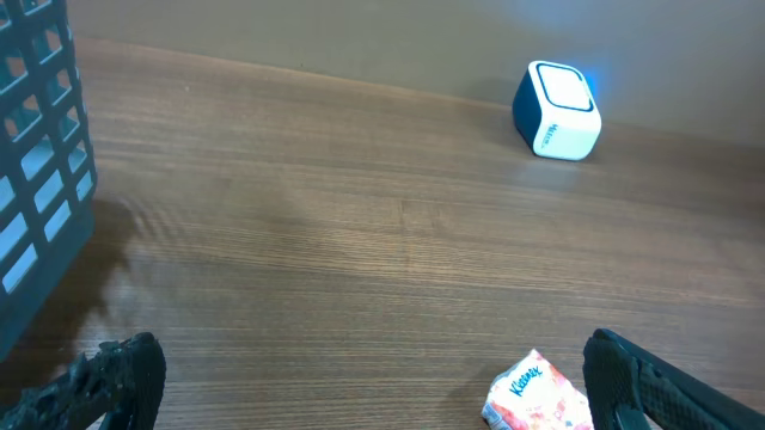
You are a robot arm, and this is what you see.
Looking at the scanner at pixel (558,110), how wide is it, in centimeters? 11.9 centimeters, roughly.
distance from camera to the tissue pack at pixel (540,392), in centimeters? The depth is 23.0 centimeters.
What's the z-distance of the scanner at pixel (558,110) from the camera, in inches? Estimated at 19.4 inches.
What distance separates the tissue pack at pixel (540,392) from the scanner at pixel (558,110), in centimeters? Roughly 37.8 centimeters in a straight line.
